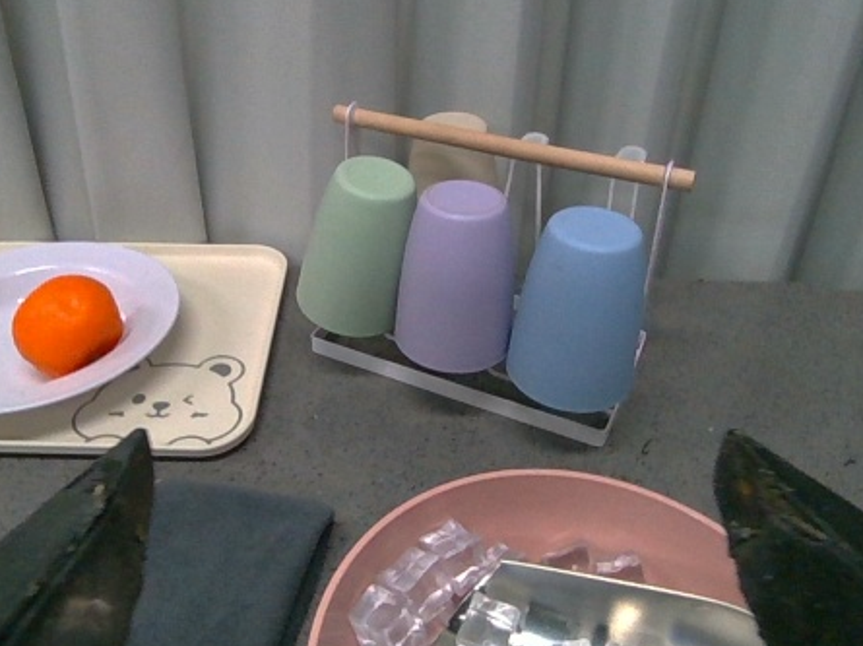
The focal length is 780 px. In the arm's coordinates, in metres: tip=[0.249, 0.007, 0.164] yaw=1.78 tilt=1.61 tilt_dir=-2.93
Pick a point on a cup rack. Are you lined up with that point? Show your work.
Cup rack: pixel (491, 392)
Going straight down, the gripper lands: below the picture
Error right in the picture: about 0.077 m
Error up in the picture: about 0.360 m
Picture right, in the arm's axes = (cos(yaw), sin(yaw)) = (cos(1.78), sin(1.78)) = (-0.208, 0.978)
Picture up, in the arm's axes = (-sin(yaw), cos(yaw)) = (-0.978, -0.208)
Move = error right * picture right + error up * picture up = 0.077 * (-0.208, 0.978) + 0.360 * (-0.978, -0.208) = (-0.368, 0.000) m
Target = tip + move = (0.249, 0.007) + (-0.368, 0.000) = (-0.119, 0.007) m
Distance to move = sqrt((-0.368)^2 + 0.000^2) = 0.368 m
Lined up (within 0.02 m)? 0.368 >= 0.02, so no
